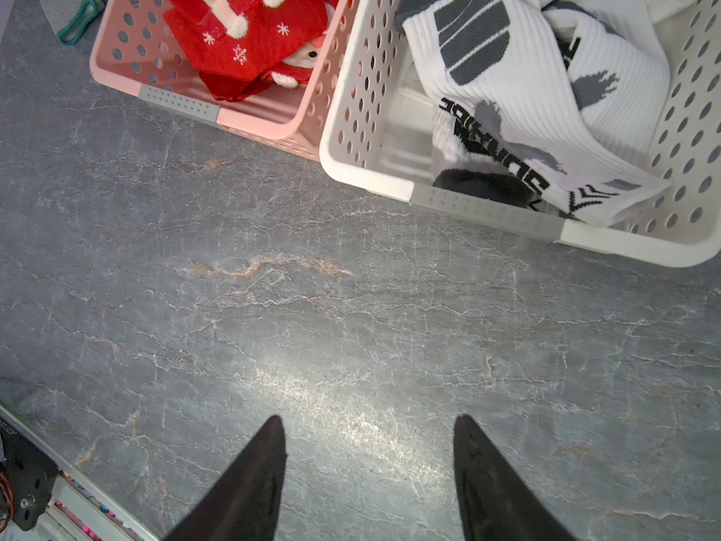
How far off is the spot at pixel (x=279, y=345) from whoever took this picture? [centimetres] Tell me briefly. The depth of the spot at pixel (x=279, y=345) is 28cm.
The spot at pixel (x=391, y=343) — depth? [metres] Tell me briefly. The z-distance from the camera to the spot at pixel (x=391, y=343) is 0.26m.
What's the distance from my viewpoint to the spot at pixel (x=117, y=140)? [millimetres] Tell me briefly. Relative to the camera, the spot at pixel (x=117, y=140) sits at a depth of 358mm.
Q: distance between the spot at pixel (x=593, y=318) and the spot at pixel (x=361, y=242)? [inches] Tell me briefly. The spot at pixel (x=593, y=318) and the spot at pixel (x=361, y=242) are 7in apart.
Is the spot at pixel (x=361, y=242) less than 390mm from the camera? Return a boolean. true
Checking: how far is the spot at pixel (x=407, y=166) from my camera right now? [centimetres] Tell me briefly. The range from the camera to the spot at pixel (x=407, y=166) is 26cm.
